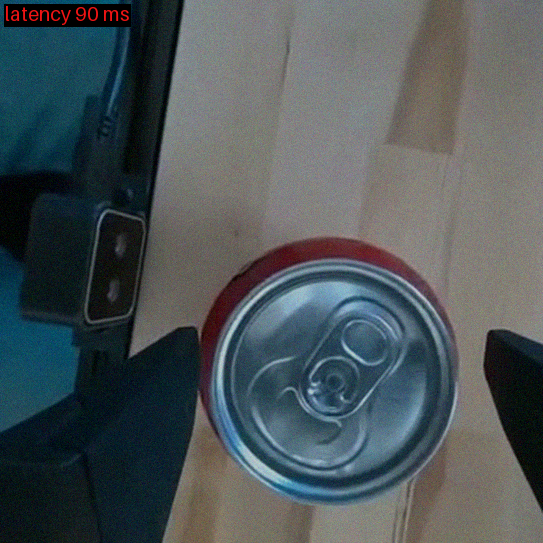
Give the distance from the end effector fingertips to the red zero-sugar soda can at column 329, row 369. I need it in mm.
8 mm
